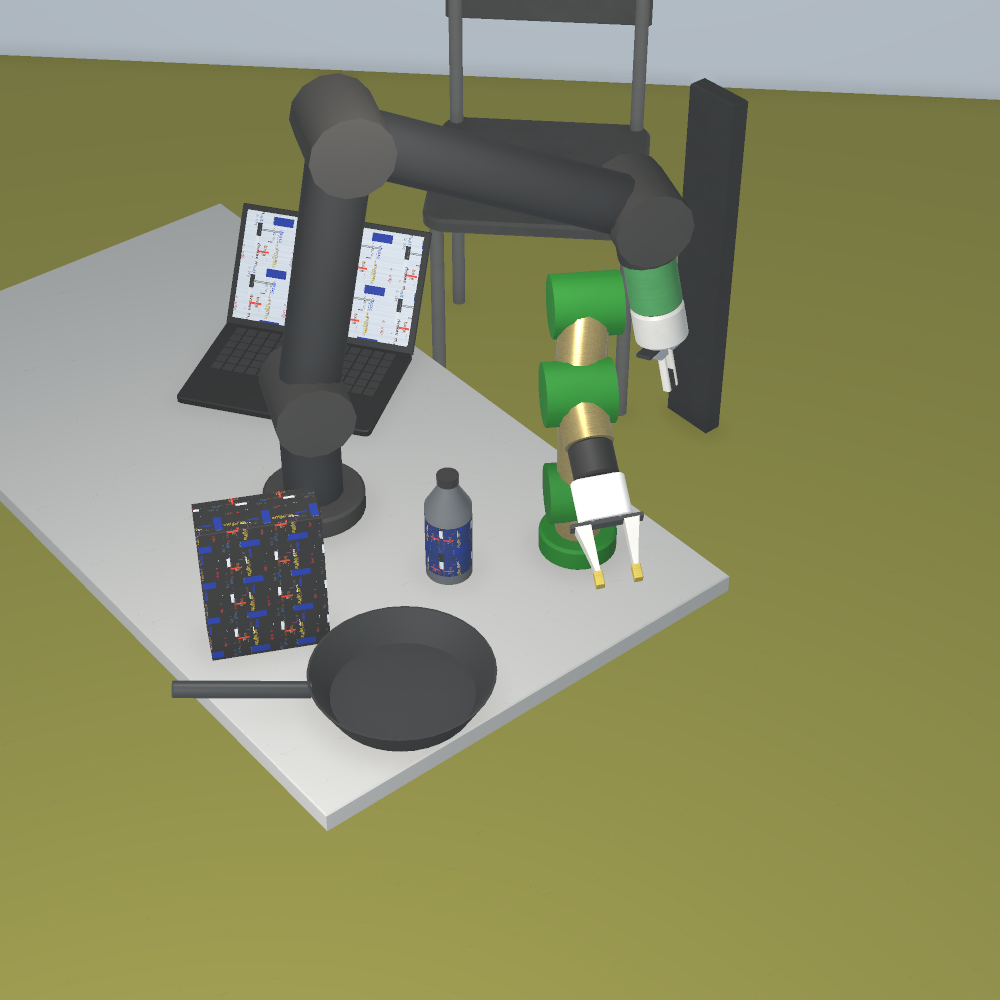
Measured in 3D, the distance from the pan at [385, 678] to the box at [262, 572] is 0.21 m.
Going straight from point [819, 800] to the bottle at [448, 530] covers 1.06 m.
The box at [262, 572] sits 2.51 m from the camera.
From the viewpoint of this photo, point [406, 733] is 2.49 m away.
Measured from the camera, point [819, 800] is 3.37 m away.
